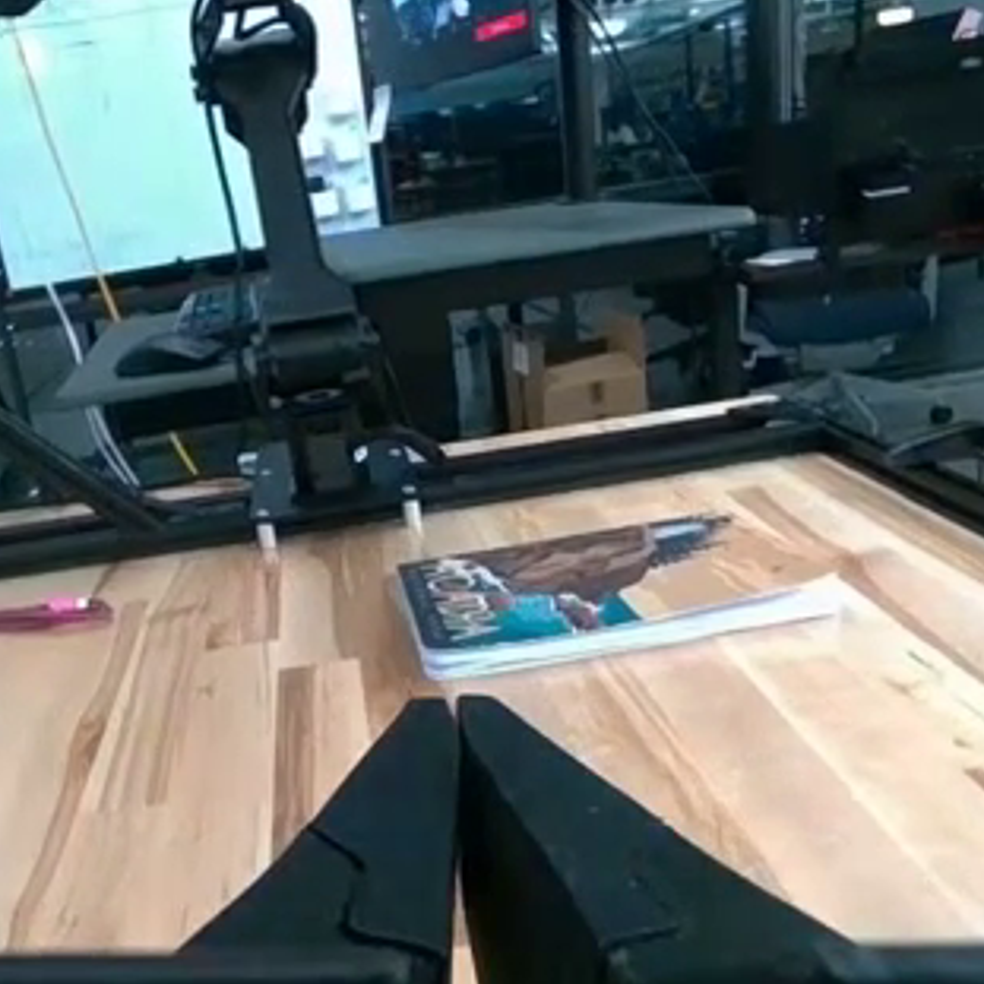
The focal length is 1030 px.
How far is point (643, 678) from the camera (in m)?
0.486
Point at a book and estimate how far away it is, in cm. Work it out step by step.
Location: (694, 577)
Edges: (411, 625), (813, 557)
Apparent span = √((813 - 411)² + (625 - 557)²) = 408 px
Real span ≈ 22.7 cm
Depth = focal length · real span / apparent span = 1030 · 22.7 / 408 = 57.3 cm
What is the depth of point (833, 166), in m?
2.130
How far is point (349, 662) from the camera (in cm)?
54.3
